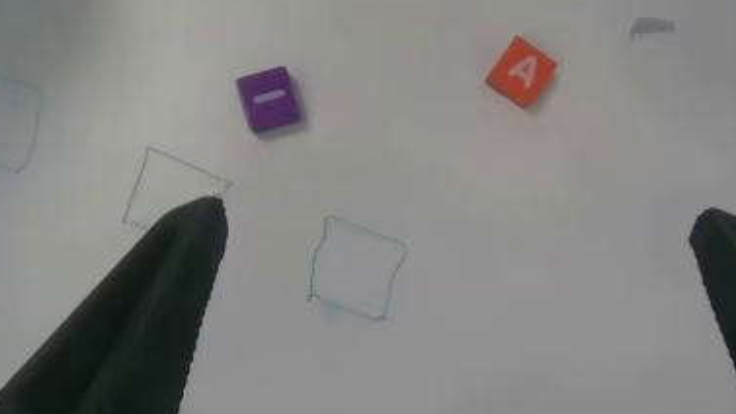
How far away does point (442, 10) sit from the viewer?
15.30 inches

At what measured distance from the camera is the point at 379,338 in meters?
0.368

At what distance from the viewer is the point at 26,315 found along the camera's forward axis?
0.368 m

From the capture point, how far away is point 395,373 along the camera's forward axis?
0.366 meters

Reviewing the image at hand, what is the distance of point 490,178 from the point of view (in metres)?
0.379

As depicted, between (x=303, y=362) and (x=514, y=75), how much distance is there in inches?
8.15

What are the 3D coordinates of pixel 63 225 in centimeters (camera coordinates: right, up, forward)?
(-17.3, -1.1, 37.4)

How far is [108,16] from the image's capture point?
1.267 ft

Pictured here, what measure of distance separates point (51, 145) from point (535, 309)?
298mm

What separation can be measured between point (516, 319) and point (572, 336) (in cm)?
3.6

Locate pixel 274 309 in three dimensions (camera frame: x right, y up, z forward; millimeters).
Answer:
(-54, -60, 370)

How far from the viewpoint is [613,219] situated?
377mm

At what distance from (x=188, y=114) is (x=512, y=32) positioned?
0.653 feet

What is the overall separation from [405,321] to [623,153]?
0.168 m

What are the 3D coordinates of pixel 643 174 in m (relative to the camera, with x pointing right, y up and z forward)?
(0.169, 0.020, 0.380)

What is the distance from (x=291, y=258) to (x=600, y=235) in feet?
0.608

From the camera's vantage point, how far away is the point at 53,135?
37.9 centimetres

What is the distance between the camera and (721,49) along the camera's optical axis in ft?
1.274
